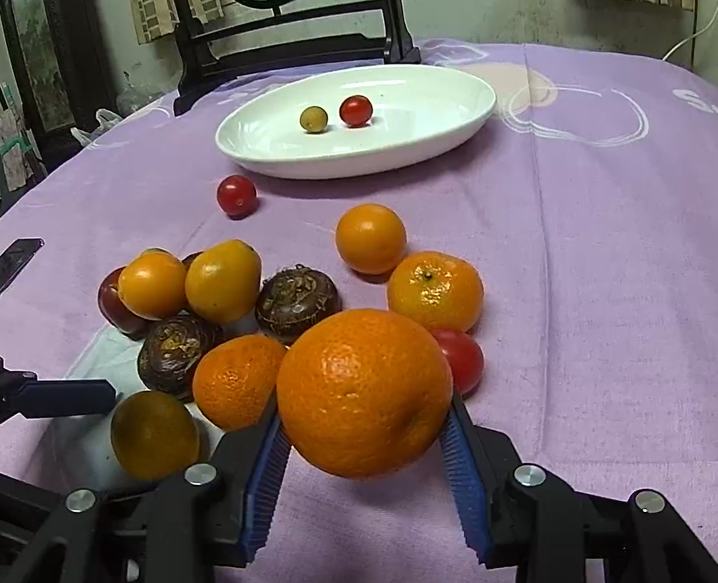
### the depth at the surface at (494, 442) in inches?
Roughly 3 inches.

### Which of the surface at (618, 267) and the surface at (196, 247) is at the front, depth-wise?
The surface at (618, 267).

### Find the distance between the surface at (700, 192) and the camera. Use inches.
Roughly 9 inches.

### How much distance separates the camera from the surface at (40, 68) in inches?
Roughly 46 inches.

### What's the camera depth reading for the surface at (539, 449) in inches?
Roughly 5 inches.

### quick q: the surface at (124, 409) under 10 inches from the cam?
Yes.

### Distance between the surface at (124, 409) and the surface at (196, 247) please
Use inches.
Roughly 6 inches.

